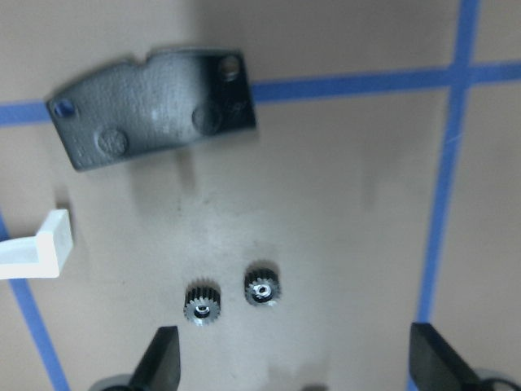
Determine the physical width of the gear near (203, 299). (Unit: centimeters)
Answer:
The estimated width of the gear near (203, 299) is 2.1 centimetres.
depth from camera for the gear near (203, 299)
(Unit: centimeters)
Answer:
Seen from the camera, the gear near (203, 299) lies at a depth of 22.6 centimetres.
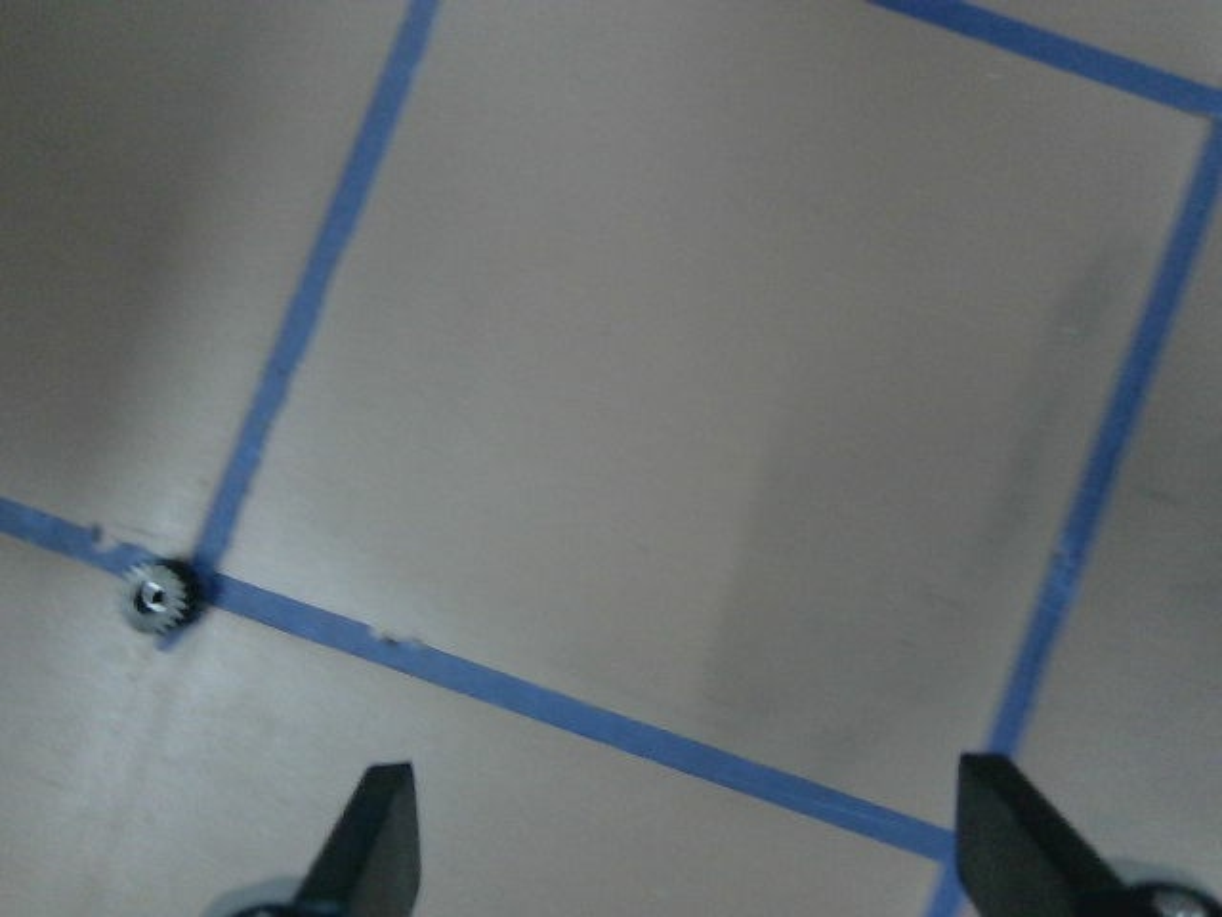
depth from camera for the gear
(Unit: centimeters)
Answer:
Seen from the camera, the gear lies at a depth of 26.7 centimetres.
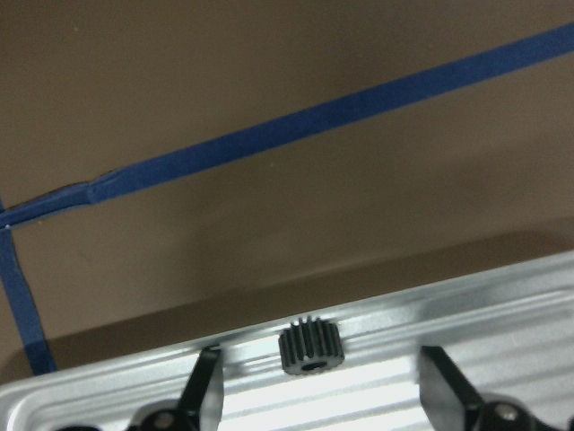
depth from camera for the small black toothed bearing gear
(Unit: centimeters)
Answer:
Seen from the camera, the small black toothed bearing gear lies at a depth of 13.9 centimetres.
